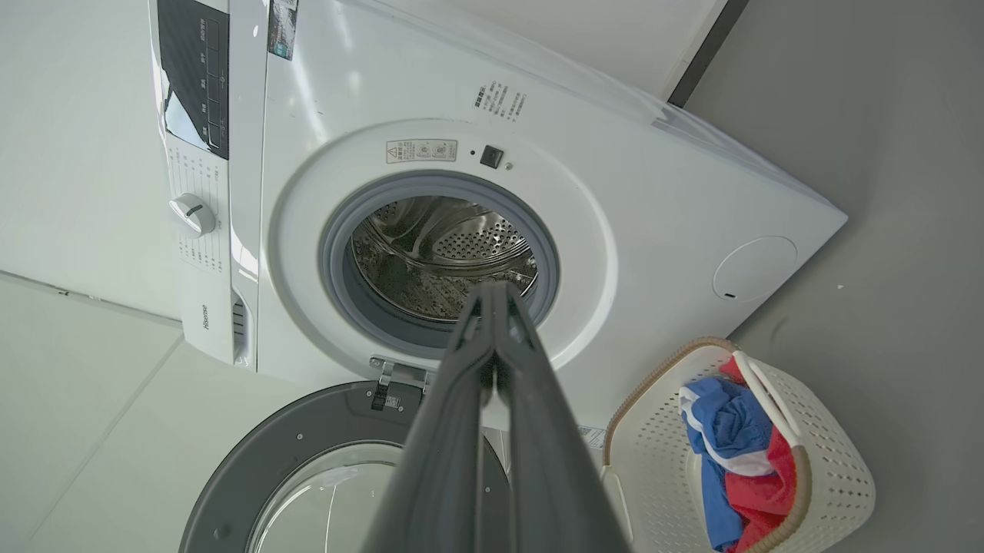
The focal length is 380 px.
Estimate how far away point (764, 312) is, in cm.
58.2
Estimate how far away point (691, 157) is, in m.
0.419
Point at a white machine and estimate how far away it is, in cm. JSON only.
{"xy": [411, 160], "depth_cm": 44.2}
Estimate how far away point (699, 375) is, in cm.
54.2
